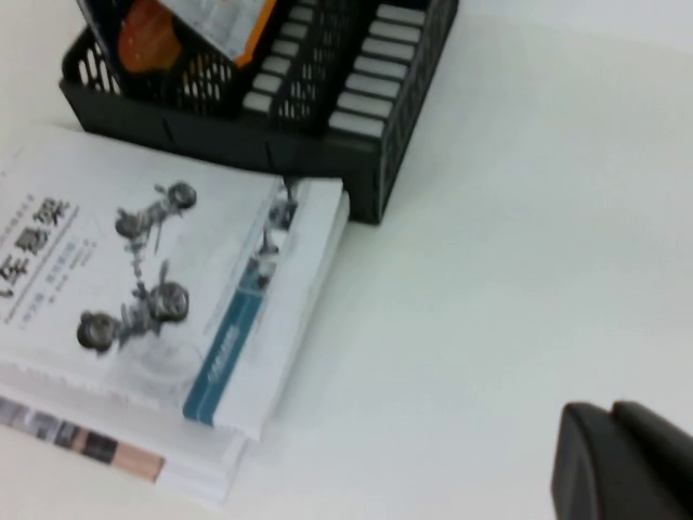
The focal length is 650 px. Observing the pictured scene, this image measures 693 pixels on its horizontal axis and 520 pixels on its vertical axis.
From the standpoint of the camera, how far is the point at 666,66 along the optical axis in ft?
1.94

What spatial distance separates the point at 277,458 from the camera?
0.43 meters

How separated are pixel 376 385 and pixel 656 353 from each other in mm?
199

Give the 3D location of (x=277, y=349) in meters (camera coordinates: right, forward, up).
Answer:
(-0.039, 0.430, -0.054)

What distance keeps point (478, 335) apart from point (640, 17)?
13.36 inches

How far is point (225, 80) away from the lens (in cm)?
56.4

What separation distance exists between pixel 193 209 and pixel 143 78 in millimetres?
138

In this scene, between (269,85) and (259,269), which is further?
(269,85)

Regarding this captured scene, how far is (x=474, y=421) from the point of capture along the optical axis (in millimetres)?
441

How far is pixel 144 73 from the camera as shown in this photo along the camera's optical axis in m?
0.55

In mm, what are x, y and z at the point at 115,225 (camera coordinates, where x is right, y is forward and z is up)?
(-165, 487, 31)

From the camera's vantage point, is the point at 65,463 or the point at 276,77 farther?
the point at 276,77

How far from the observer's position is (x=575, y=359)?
461 mm

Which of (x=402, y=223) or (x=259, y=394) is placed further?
(x=402, y=223)

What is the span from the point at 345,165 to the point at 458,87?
18.7 cm

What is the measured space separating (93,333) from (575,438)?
39.5 cm

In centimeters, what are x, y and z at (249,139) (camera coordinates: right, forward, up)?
(-6.3, 47.1, 9.3)

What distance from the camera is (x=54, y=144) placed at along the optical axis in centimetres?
52.8

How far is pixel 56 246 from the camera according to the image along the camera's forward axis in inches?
18.87

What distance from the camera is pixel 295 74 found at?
19.21 inches

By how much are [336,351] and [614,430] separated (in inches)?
14.57
